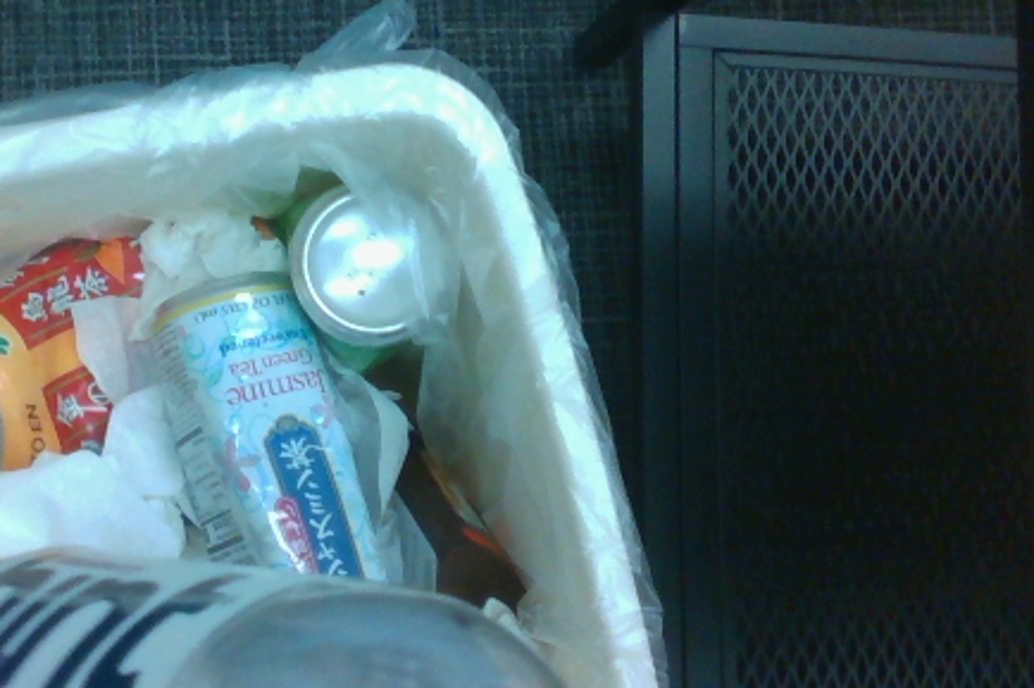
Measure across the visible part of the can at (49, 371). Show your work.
True size ≈ 7.2 cm
Opposite edges: (23, 268), (69, 451)
Size in pixels = √((69 − 23)² + (451 − 268)²) = 189 px
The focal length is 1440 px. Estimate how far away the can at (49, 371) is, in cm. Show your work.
Depth = focal length × true size / size in pixels = 1440 × 7.2 / 189 = 54.9 cm
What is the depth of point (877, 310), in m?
0.792
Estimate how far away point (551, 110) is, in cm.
88.1
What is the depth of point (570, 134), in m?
0.882
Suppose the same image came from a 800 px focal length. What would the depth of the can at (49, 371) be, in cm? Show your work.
Depth = focal length × true size / size in pixels = 800 × 7.2 / 189 = 30.5 cm
